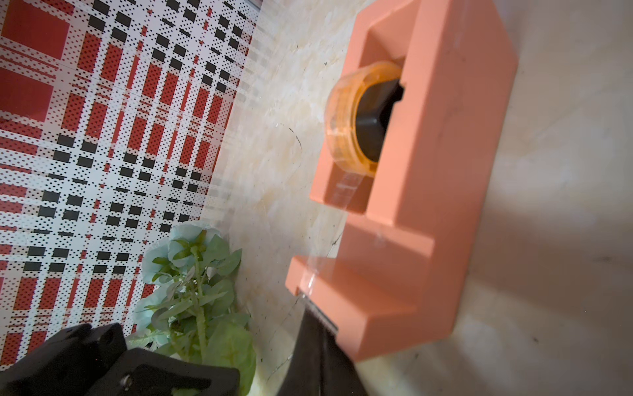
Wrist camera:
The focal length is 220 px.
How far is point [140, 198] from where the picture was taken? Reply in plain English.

21.0 inches.

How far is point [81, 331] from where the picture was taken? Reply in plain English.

5.3 inches.

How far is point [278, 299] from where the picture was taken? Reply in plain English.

7.9 inches.

